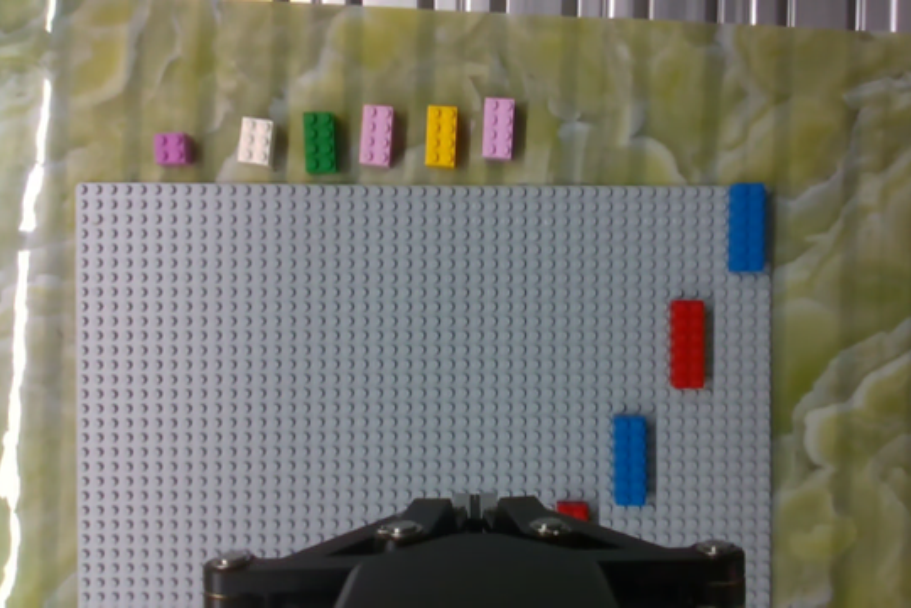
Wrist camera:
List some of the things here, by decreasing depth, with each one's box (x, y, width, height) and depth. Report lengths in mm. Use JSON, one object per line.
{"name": "gray lego baseplate", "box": [76, 184, 695, 424], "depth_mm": 419}
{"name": "red lego brick", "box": [555, 500, 35, 22], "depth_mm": 416}
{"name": "pink lego brick", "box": [482, 98, 33, 62], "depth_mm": 416}
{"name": "yellow lego brick", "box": [425, 105, 32, 64], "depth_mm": 415}
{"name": "blue lego brick", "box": [614, 415, 34, 92], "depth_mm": 414}
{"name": "blue lego brick", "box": [727, 184, 39, 88], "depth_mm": 414}
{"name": "pink lego brick", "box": [359, 105, 36, 62], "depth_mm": 413}
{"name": "red lego brick", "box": [670, 301, 35, 87], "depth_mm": 412}
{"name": "white lego brick", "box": [238, 117, 37, 52], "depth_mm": 412}
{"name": "green lego brick", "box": [304, 111, 33, 63], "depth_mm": 412}
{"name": "pink lego brick", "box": [154, 132, 38, 34], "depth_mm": 412}

